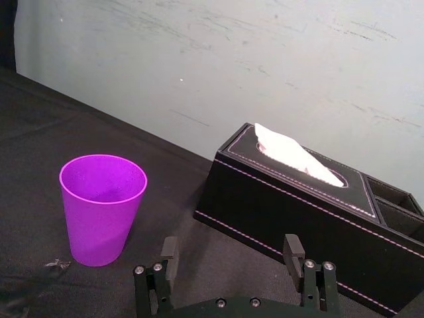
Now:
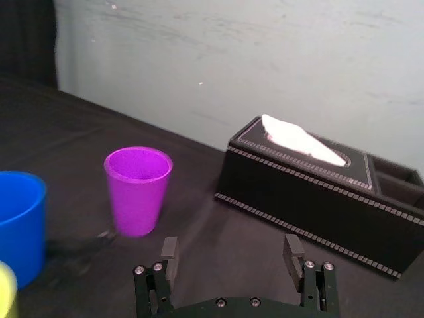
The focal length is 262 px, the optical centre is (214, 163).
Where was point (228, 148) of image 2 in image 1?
[216, 159]
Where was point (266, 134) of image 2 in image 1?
[258, 144]
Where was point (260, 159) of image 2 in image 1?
[253, 175]
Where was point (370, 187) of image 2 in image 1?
[373, 216]
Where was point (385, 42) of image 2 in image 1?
[376, 55]
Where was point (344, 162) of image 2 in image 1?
[341, 183]
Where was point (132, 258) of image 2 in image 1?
[89, 296]
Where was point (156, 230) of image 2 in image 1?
[123, 257]
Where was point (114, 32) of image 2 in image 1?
[87, 13]
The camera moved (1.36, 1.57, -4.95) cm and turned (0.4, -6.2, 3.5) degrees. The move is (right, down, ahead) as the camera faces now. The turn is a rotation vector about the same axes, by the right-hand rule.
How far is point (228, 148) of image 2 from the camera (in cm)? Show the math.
Match in image 1: (216, 159)
Lens distortion: small
Corrected for the turn = (216, 159) rotated by (-0.4, 6.2, -3.5) degrees = (244, 160)
Parallax in x = 244 − 228 = 16 px
Pixels from centre = 244 − 214 = 30 px
Depth = (focal length × move right − pixels from centre × move ahead) ÷ parallax = (262 × 1.36 − 30 × (-4.95)) ÷ 16 = (356.32 − (-148.5)) ÷ 16 = 504.82 ÷ 16 = 31.6 cm
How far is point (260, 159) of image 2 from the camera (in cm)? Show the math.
Match in image 1: (253, 175)
Lens distortion: small
Corrected for the turn = (253, 175) rotated by (-0.4, 6.2, -3.5) degrees = (283, 174)
Parallax in x = 283 − 260 = 23 px
Pixels from centre = 283 − 214 = 69 px
Depth = (focal length × move right − pixels from centre × move ahead) ÷ parallax = (262 × 1.36 − 69 × (-4.95)) ÷ 23 = (356.32 − (-341.55)) ÷ 23 = 697.87 ÷ 23 = 30.3 cm
